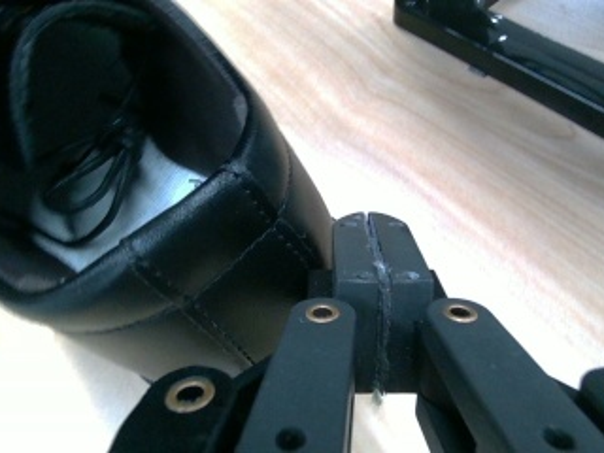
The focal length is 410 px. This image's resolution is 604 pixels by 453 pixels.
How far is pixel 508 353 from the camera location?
59 mm

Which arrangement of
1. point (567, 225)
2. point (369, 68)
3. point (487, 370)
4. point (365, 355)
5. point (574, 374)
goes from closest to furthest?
point (487, 370), point (365, 355), point (574, 374), point (567, 225), point (369, 68)

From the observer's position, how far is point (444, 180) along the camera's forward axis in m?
0.179

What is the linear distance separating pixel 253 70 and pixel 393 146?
100 mm

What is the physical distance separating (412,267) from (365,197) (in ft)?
0.341

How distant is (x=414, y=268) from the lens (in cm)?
8.1

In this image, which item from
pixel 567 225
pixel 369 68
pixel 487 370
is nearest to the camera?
pixel 487 370

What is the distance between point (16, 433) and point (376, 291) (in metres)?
0.158

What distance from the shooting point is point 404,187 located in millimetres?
181

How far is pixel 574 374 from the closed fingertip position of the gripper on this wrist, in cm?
8.9

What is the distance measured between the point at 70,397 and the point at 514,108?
22.9 cm

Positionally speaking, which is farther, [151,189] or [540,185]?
[151,189]

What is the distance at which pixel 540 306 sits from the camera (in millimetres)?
144

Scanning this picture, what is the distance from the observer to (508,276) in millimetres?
152

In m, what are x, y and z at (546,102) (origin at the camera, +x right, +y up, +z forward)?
(0.118, 0.060, 0.188)

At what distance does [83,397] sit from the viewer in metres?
0.161

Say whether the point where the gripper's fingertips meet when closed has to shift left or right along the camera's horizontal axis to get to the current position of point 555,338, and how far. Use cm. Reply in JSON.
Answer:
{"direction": "right", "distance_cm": 7.2}

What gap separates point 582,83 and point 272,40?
0.562 feet

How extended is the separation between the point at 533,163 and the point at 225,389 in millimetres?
171

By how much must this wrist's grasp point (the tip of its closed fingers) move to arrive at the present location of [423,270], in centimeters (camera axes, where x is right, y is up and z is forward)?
(0.7, -0.2, -3.2)

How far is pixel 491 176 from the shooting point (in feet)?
0.576

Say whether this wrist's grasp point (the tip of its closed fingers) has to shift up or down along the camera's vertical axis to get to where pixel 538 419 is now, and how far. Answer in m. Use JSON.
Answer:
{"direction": "down", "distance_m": 0.017}

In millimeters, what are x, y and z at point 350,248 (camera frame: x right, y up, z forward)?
(11, -5, 90)

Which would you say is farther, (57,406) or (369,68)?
(369,68)

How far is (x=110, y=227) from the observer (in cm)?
19.0

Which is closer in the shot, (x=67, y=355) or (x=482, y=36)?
(x=67, y=355)

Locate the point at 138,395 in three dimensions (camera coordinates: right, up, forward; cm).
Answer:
(-6.1, -6.3, 15.8)
